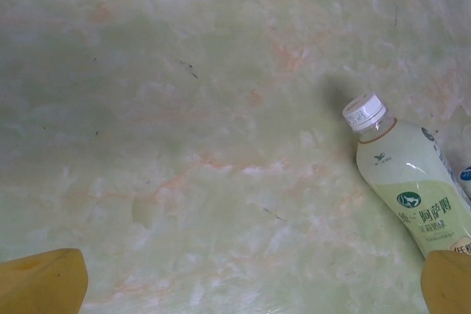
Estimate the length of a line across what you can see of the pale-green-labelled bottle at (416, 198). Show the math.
Real size ≈ 5.5 cm
Edge pixels: (395, 214), (452, 172)
Size in pixels = sqrt((452 - 395)^2 + (214 - 172)^2) = 71 px
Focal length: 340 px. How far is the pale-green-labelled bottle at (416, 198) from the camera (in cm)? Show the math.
Depth = focal length * real size / size in pixels = 340 * 5.5 / 71 = 26.3 cm
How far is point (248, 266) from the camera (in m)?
0.239
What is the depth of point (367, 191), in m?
0.304
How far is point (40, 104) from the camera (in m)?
0.196
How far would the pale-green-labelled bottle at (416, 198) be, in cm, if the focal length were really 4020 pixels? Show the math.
Depth = focal length * real size / size in pixels = 4020 * 5.5 / 71 = 311.4 cm
